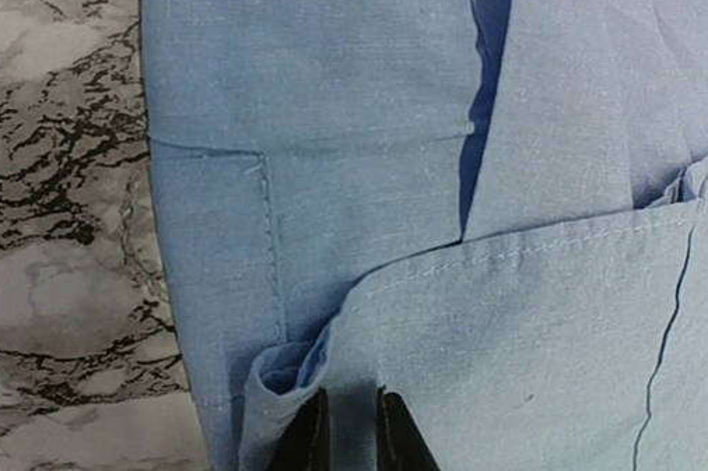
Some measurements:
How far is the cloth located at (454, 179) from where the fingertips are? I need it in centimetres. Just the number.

5.6

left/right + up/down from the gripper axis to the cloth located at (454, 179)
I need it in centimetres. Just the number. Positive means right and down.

2.2, -4.2

